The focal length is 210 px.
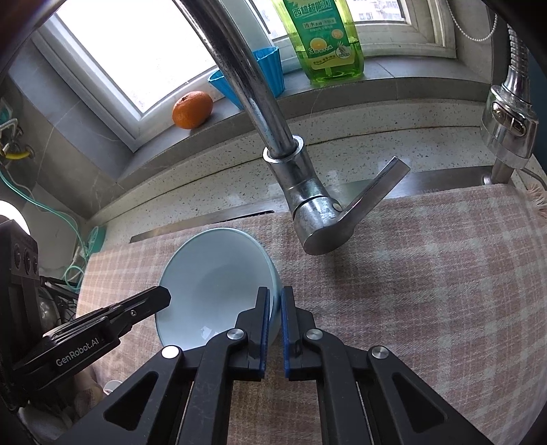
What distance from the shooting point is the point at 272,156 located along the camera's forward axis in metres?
0.162

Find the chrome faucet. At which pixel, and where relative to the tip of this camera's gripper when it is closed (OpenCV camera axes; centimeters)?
(307, 192), offset (2.6, -7.3, 3.9)

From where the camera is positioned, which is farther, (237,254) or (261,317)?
(237,254)

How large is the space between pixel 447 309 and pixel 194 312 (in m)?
0.208

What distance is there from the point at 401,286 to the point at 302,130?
0.248m

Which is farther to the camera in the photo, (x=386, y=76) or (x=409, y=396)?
(x=386, y=76)

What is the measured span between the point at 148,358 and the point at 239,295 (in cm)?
17.7

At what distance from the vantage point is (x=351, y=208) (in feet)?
0.440

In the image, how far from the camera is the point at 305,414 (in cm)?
12.4

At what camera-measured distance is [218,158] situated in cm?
33.4

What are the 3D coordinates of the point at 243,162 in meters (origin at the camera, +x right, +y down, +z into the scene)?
(-0.054, -0.129, 0.340)

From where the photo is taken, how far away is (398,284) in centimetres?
14.5

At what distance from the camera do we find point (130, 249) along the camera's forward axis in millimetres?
323

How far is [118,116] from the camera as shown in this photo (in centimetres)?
34.6

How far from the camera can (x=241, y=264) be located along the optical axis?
0.502 ft

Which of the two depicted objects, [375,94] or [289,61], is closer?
[375,94]

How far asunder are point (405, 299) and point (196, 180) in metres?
0.386

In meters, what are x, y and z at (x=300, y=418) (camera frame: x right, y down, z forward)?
(0.021, 0.146, 0.124)
